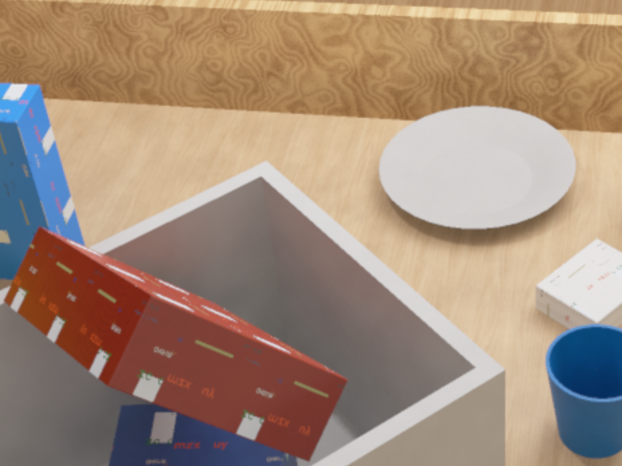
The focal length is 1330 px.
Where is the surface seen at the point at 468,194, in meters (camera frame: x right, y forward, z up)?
(0.162, 1.368, 0.039)

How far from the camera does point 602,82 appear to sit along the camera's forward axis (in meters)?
1.441

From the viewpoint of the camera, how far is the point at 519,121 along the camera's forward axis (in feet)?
4.686

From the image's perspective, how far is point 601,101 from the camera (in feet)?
4.780

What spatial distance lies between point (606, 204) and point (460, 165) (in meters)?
0.160

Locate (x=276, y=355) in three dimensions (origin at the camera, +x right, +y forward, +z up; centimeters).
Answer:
(-2.2, 86.8, -8.0)

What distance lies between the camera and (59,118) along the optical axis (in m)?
1.549

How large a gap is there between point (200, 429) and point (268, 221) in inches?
7.15

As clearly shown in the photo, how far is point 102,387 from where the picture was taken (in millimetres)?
1097

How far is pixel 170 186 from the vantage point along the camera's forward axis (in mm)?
1432

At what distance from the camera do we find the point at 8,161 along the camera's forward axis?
123.2 cm

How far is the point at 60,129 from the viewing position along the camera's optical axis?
153.2 centimetres

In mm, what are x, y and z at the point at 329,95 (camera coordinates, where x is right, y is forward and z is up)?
(21, 1538, 158)

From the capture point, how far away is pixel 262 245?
44.01 inches
